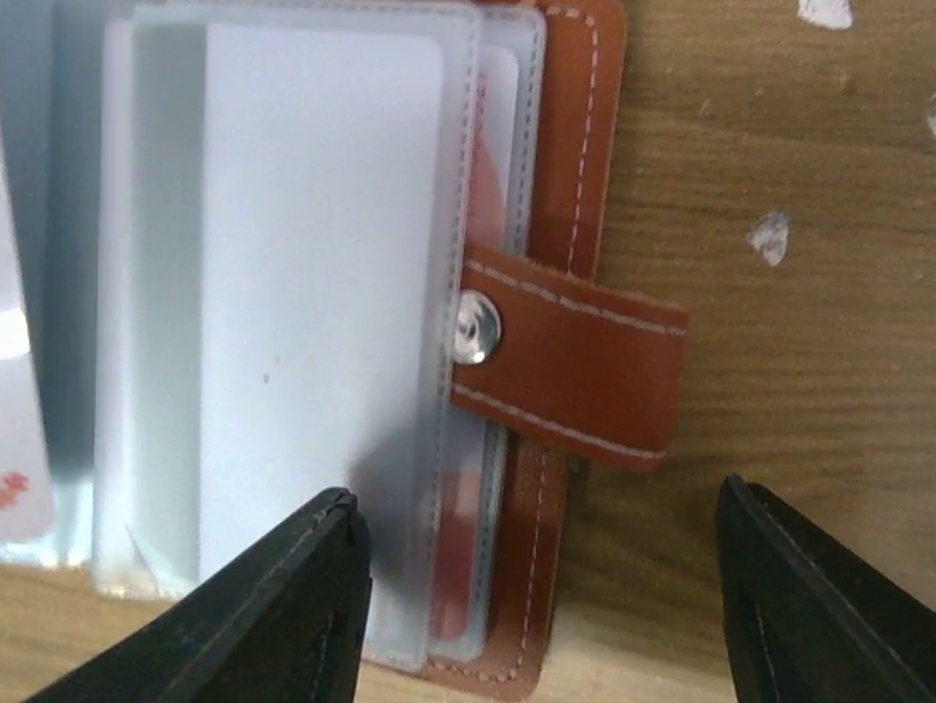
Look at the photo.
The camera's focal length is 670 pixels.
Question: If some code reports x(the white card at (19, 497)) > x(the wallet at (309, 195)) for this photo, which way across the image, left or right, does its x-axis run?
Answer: left

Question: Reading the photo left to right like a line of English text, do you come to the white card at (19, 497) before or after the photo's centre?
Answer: before

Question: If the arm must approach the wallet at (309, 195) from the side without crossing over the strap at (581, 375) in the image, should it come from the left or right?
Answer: left

